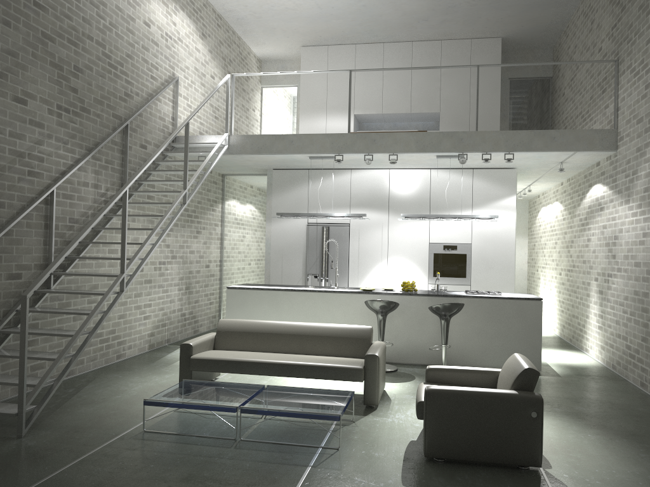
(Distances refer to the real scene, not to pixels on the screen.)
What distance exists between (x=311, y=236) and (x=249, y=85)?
4.47 meters

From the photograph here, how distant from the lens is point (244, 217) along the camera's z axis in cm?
1089

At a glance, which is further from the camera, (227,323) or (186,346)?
(227,323)

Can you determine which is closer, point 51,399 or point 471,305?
point 51,399

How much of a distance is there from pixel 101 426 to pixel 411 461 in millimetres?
2603

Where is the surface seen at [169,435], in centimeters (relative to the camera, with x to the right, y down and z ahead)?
(-126, 156, 456)

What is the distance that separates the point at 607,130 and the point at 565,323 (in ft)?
13.4

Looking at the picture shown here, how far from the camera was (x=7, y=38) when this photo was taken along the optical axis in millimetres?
5421

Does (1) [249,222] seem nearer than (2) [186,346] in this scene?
No

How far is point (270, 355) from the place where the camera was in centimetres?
595

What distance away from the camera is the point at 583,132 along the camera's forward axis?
775 centimetres

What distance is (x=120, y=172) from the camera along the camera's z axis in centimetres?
742

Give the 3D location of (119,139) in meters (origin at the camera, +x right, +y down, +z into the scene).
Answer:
(-2.69, -1.37, 7.38)

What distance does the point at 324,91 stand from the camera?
39.9 feet

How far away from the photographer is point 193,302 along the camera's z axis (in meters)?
9.76

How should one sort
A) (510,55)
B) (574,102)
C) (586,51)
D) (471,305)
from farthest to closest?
(510,55) → (574,102) → (586,51) → (471,305)

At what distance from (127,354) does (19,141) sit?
3.29 m

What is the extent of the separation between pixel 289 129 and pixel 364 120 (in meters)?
1.81

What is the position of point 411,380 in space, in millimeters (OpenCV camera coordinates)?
(1046, 1652, 6798)

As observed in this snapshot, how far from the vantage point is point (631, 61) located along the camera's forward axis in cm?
717

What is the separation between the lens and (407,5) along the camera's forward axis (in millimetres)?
10132

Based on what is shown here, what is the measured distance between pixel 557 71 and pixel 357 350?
8.43m

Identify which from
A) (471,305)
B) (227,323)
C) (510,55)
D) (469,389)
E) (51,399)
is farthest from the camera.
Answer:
(510,55)
